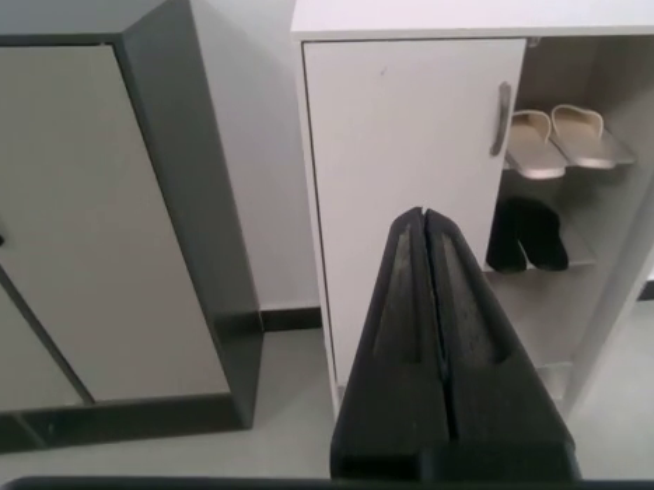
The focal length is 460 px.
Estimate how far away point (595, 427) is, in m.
1.071
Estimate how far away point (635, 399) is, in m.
1.128
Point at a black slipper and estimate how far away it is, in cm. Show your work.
Position in the image: (535, 217)
Edges: (518, 239), (559, 229)
Span in pixels = √((559 − 518)² + (239 − 229)²) = 42 px
True span ≈ 8.5 cm
Depth = focal length × true span / span in pixels = 460 × 8.5 / 42 = 93.1 cm
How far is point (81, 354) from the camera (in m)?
0.779
